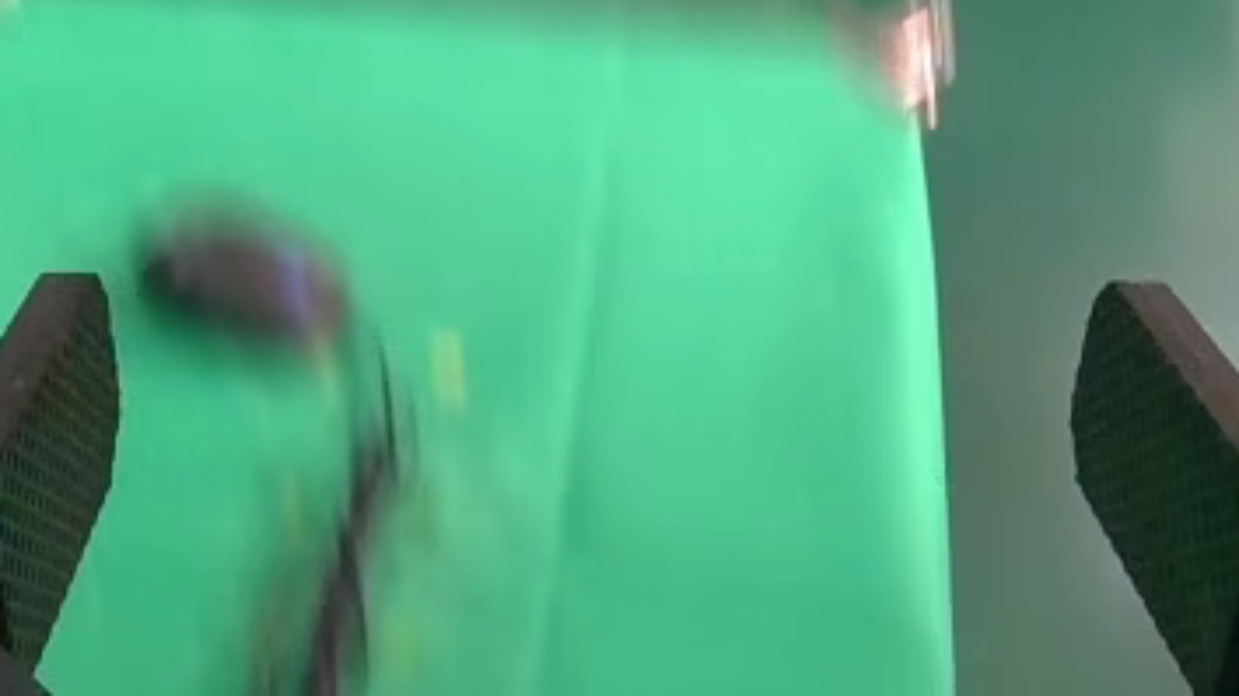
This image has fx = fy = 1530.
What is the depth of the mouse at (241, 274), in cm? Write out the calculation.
Actual span ~ 8.7 cm
Edges: (148, 243), (347, 309)
Span in pixels = sqrt((347 - 148)**2 + (309 - 243)**2) = 210 px
Distance = focal length * actual span / span in pixels = 1530 * 8.7 / 210 = 63.4 cm
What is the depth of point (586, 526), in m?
0.56
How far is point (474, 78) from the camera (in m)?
0.71
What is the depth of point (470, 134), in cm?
69.3
